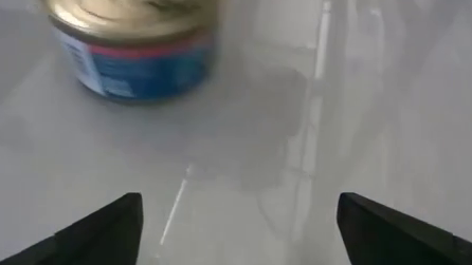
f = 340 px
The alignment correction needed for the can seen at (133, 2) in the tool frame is 4.4 cm left and 6.4 cm up.
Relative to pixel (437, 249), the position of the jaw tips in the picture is higher.
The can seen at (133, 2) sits 10.2 cm from the gripper's fingertips.
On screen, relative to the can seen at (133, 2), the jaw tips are lower.
